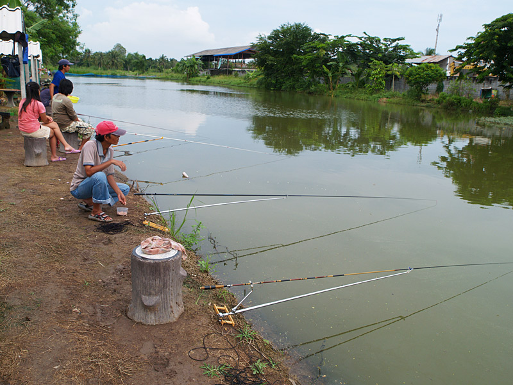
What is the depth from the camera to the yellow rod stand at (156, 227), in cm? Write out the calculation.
Edge pixels: (142, 221), (169, 231)
Actual size across the line of sight: about 30.9 cm
Size in pixels = sqrt((169 - 142)^2 + (231 - 221)^2) = 29 px
Focal length: about 400 px
Depth = focal length * actual size / size in pixels = 400 * 30.9 / 29 = 426.2 cm
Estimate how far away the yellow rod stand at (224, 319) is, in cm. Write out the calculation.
Edge pixels: (213, 304), (234, 326)
Actual size across the line of sight: about 21.8 cm
Size in pixels = sqrt((234 - 213)^2 + (326 - 304)^2) = 30 px
Depth = focal length * actual size / size in pixels = 400 * 21.8 / 30 = 290.7 cm
